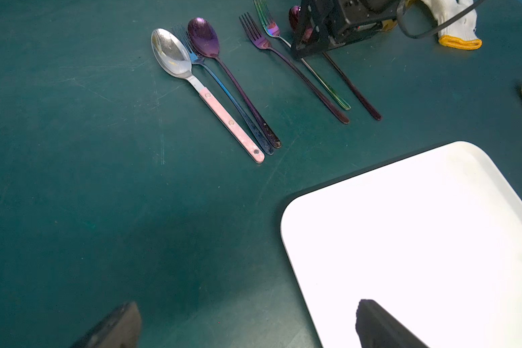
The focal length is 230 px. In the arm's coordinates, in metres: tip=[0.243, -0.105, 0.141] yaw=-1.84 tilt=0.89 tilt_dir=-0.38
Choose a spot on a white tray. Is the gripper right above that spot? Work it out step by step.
White tray: at (421, 236)
Going straight down, the gripper lands at: (230, 288)
Gap right in the picture ≈ 0.217 m
Gap up in the picture ≈ 0.047 m
Picture right, in the arm's axes = (cos(yaw), sin(yaw)) = (cos(-1.84), sin(-1.84)) = (-0.266, -0.964)
Picture up, in the arm's axes = (-sin(yaw), cos(yaw)) = (0.964, -0.266)
Move = gap right · picture right + gap up · picture up = 0.217 · (-0.266, -0.964) + 0.047 · (0.964, -0.266) = (-0.012, -0.222) m
Goal = tip + move = (0.243, -0.105) + (-0.012, -0.222) = (0.231, -0.327) m
Distance to move = √((-0.012)² + (-0.222)²) = 0.222 m
Lined up (within 0.02 m)? 0.222 ≥ 0.02, so no
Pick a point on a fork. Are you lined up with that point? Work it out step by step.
Fork: at (262, 43)
Going straight down, the gripper lands at: (230, 288)
Gap right in the picture ≈ 0.039 m
Gap up in the picture ≈ 0.303 m
Picture right, in the arm's axes = (cos(yaw), sin(yaw)) = (cos(-1.84), sin(-1.84)) = (-0.266, -0.964)
Picture up, in the arm's axes = (-sin(yaw), cos(yaw)) = (0.964, -0.266)
Move = gap right · picture right + gap up · picture up = 0.039 · (-0.266, -0.964) + 0.303 · (0.964, -0.266) = (0.282, -0.118) m
Goal = tip + move = (0.243, -0.105) + (0.282, -0.118) = (0.525, -0.223) m
Distance to move = √(0.282² + (-0.118)²) = 0.306 m
Lined up (within 0.02 m)? 0.306 ≥ 0.02, so no
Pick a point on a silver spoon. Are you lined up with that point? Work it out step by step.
Silver spoon: at (170, 52)
Going straight down, the gripper lands at: (230, 288)
Gap right in the picture ≈ -0.084 m
Gap up in the picture ≈ 0.257 m
Picture right, in the arm's axes = (cos(yaw), sin(yaw)) = (cos(-1.84), sin(-1.84)) = (-0.266, -0.964)
Picture up, in the arm's axes = (-sin(yaw), cos(yaw)) = (0.964, -0.266)
Move = gap right · picture right + gap up · picture up = -0.084 · (-0.266, -0.964) + 0.257 · (0.964, -0.266) = (0.270, 0.013) m
Goal = tip + move = (0.243, -0.105) + (0.270, 0.013) = (0.513, -0.092) m
Distance to move = √(0.270² + 0.013²) = 0.270 m
Lined up (within 0.02 m)? 0.270 ≥ 0.02, so no
